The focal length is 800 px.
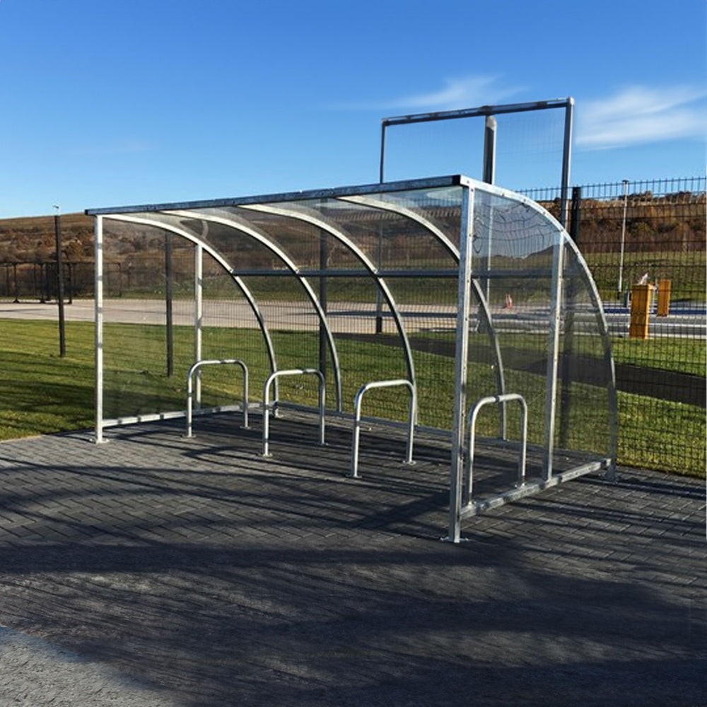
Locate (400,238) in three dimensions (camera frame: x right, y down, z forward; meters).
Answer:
(0.42, -1.02, 7.09)

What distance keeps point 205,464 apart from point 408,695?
4.12m

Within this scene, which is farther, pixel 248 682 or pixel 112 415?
pixel 112 415

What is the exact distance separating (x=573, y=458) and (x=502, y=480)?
0.98 m

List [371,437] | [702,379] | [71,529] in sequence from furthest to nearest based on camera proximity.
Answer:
[702,379]
[371,437]
[71,529]

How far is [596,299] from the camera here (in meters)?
6.31

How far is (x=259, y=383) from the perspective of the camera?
10070mm

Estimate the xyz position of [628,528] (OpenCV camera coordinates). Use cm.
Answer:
(185, 118, 539)

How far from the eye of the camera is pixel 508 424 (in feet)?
21.3

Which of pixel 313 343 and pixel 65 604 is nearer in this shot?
pixel 65 604

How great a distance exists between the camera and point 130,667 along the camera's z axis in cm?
332

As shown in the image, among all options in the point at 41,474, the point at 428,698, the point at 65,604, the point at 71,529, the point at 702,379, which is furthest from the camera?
the point at 702,379

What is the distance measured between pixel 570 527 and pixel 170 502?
2.81 metres

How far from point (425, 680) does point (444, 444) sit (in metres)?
4.76

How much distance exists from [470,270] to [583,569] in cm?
189

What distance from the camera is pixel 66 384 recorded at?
36.9 ft

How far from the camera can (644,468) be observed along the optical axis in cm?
707

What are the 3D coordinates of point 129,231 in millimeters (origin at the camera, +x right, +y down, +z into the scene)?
(-2311, -1256, 8242)

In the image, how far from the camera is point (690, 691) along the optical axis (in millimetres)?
3170

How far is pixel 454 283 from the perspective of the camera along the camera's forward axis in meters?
7.45

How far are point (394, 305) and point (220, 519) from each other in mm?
3644

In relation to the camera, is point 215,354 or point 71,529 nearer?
point 71,529

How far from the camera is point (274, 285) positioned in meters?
9.10
